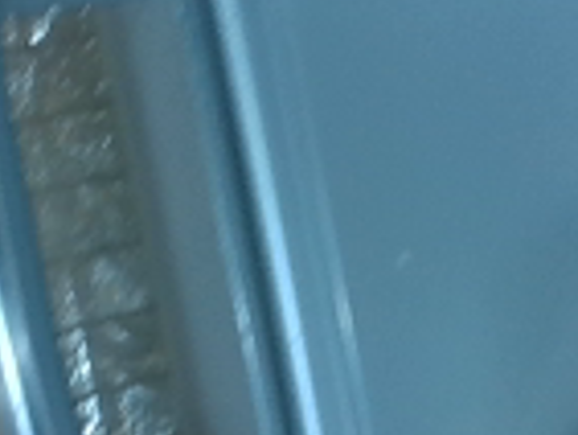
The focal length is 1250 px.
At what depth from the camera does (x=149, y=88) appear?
21.9 cm

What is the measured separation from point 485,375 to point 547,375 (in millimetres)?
14

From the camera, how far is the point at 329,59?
218 mm

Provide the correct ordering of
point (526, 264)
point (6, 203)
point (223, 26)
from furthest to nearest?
point (526, 264) > point (223, 26) > point (6, 203)

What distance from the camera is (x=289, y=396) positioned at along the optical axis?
219mm

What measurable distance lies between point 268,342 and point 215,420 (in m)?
0.019

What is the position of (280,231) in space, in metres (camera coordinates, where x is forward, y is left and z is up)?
(0.216, 0.001, -0.002)

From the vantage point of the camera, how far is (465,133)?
0.230 m

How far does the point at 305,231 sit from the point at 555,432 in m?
0.066

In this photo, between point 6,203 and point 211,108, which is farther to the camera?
point 211,108

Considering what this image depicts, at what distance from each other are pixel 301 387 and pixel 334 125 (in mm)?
46

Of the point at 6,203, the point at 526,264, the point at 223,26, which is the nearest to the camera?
the point at 6,203

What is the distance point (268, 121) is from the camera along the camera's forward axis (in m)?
0.214

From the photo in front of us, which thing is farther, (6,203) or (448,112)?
(448,112)

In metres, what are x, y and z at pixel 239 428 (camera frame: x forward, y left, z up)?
(0.223, 0.009, -0.038)

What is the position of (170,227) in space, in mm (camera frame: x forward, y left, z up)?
(224, 21, -2)

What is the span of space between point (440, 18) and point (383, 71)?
0.015 m

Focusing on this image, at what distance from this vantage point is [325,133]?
218 mm

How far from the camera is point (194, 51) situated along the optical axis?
21.2 centimetres

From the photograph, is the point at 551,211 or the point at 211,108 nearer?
the point at 211,108

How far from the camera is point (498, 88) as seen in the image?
0.763 feet

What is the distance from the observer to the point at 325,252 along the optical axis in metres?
0.219

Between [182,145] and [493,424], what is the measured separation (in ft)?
0.256
